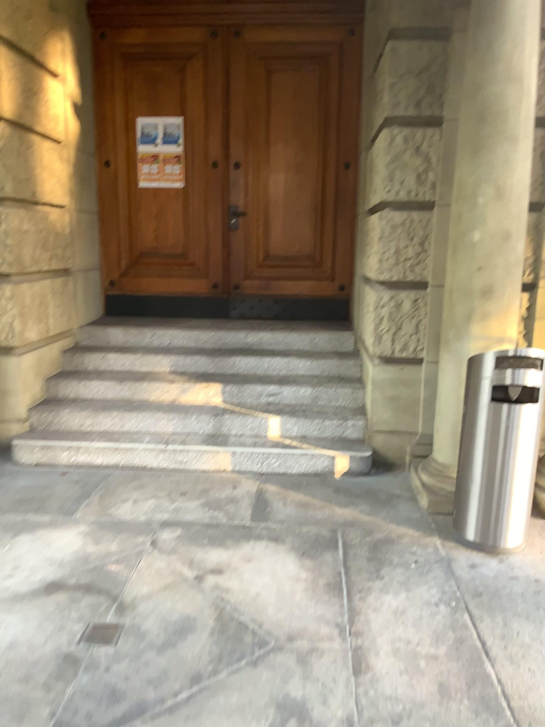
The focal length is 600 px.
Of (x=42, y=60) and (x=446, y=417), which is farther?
(x=42, y=60)

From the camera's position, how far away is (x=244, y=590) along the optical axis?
265cm

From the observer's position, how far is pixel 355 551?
300 centimetres

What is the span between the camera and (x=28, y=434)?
4.21 meters

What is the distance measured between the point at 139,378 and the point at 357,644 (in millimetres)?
2902

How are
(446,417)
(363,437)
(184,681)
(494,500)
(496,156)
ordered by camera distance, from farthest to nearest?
(363,437), (446,417), (496,156), (494,500), (184,681)

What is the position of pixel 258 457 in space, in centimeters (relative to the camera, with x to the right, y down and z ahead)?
(-9, 69, 405)

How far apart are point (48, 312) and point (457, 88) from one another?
323 cm

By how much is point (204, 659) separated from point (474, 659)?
3.29 ft

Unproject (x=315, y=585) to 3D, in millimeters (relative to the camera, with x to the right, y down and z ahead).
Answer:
(197, 1034, 2705)

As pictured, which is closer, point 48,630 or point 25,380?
point 48,630

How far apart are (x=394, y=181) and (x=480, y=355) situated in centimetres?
158

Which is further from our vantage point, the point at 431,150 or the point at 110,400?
the point at 110,400

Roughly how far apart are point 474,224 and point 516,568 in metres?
1.81

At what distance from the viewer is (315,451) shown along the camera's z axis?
4102 mm

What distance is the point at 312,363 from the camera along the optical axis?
4742 millimetres

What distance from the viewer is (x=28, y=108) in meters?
4.23

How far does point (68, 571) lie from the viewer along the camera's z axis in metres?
2.77

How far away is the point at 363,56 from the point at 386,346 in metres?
2.39

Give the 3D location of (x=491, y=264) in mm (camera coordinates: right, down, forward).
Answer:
(1202, -500, 3283)

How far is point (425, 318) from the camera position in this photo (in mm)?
3779

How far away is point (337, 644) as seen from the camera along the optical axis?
7.55ft

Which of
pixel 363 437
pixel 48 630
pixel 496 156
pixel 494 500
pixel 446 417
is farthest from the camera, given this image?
pixel 363 437
